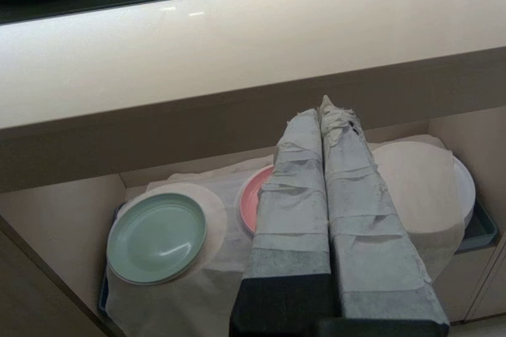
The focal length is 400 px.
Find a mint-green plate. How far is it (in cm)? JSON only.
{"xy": [158, 230], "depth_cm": 76.6}
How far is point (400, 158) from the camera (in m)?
0.873
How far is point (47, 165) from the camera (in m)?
0.441
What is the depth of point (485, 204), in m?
0.791
